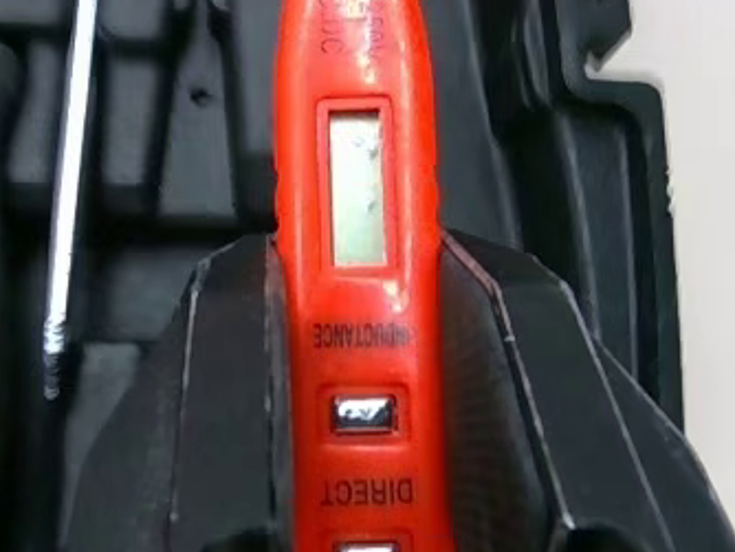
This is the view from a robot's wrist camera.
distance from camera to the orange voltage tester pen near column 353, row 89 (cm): 9.6
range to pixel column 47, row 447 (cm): 13.6
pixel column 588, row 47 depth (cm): 15.9
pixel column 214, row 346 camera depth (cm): 7.0
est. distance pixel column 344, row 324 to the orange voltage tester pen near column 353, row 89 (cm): 2.7
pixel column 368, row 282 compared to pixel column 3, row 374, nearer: pixel column 368, row 282
